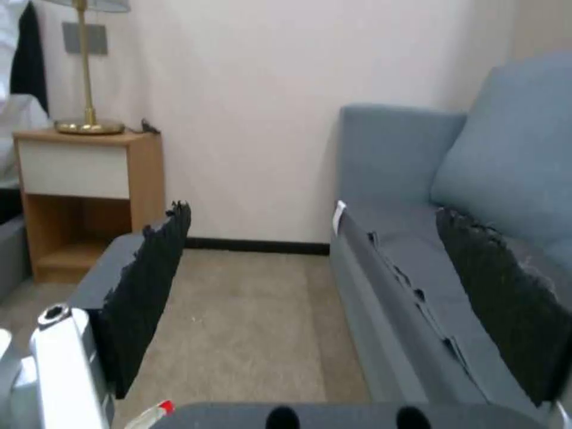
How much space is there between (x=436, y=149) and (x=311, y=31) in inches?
26.07

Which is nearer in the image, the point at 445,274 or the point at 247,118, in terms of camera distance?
the point at 445,274

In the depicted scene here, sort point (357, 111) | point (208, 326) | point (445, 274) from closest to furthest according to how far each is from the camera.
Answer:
1. point (445, 274)
2. point (208, 326)
3. point (357, 111)

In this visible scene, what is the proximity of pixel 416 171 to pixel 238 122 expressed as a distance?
0.81 metres

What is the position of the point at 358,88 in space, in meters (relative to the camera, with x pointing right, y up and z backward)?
(0.336, 0.441, -1.338)

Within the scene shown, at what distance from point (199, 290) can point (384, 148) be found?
886 millimetres

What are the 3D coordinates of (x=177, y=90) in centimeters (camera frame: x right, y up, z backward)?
(-49.3, 42.8, -131.8)

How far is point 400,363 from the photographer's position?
0.55 m

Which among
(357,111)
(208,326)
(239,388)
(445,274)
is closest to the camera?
(445,274)

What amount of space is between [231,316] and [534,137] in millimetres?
1025

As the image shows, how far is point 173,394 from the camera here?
756 mm

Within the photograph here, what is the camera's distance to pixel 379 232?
2.720 feet

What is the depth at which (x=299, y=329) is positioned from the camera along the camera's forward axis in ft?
3.30

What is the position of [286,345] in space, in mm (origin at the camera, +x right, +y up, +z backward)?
(3, -317, -940)

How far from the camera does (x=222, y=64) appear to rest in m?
1.30

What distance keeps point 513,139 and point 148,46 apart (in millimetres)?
1420

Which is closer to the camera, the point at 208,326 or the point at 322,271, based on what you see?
the point at 208,326

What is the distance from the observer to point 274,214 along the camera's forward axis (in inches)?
57.03

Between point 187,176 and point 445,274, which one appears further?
point 187,176

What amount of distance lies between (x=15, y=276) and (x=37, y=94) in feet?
1.98

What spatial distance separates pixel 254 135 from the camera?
1.37 meters

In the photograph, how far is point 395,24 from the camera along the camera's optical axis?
1284mm

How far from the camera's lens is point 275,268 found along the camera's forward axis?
134.7cm
